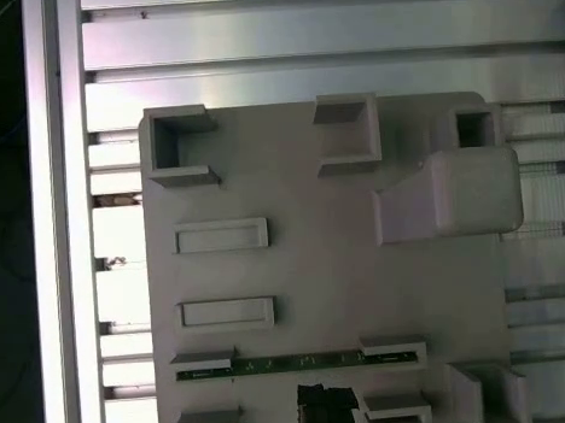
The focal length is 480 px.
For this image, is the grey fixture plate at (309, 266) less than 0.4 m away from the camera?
yes
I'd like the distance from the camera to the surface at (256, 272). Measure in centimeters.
approximately 29.0 cm
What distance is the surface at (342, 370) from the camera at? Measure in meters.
approximately 0.265 m
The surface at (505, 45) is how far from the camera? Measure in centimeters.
approximately 30.7 cm
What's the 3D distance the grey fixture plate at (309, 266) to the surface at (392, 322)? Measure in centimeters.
approximately 6.1 cm
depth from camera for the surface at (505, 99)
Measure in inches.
approximately 12.0 in
